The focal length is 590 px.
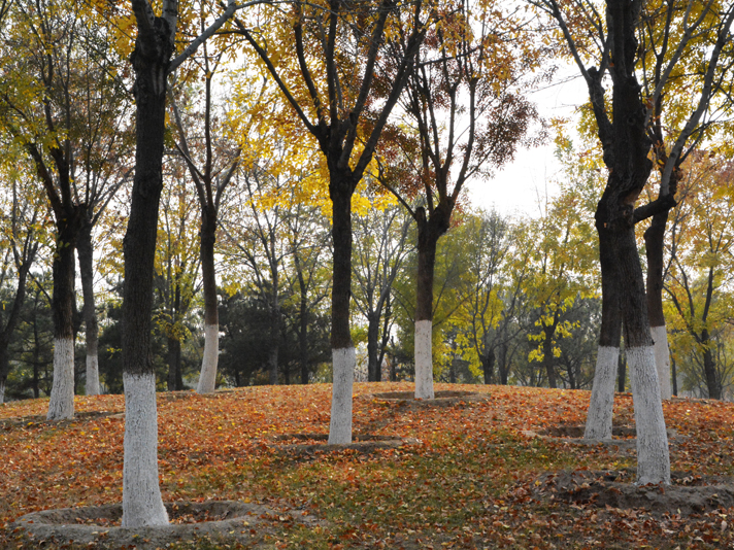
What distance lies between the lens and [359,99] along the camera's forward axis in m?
9.10

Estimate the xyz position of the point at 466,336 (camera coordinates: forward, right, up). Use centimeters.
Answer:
(3262, 549, -339)

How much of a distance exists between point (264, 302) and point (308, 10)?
21595mm

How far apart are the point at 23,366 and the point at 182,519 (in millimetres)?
32388

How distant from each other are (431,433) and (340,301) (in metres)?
3.06

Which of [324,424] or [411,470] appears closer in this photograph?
[411,470]

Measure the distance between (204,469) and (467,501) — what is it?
145 inches

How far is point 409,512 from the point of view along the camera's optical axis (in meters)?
6.35

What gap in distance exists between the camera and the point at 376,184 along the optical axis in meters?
14.4

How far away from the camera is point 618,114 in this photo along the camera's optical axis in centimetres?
706

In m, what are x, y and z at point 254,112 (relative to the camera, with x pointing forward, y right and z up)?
(11.95, -2.29, 3.30)

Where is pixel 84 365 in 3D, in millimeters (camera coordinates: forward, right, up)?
(32864, -15855, -5054)

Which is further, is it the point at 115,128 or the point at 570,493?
the point at 115,128

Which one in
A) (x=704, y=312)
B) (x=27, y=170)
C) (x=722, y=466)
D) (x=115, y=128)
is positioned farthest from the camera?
(x=704, y=312)

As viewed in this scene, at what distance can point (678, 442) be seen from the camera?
9.07 m

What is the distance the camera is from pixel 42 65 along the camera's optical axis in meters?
11.9

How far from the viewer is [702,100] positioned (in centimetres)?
701

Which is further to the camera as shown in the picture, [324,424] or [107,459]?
[324,424]

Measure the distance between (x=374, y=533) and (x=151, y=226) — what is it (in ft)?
12.0

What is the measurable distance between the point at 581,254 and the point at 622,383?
13.8 m

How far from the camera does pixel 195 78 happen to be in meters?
11.6

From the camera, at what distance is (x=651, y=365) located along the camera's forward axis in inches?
258

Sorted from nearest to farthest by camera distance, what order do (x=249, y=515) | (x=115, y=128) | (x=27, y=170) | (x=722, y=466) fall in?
(x=249, y=515) → (x=722, y=466) → (x=115, y=128) → (x=27, y=170)
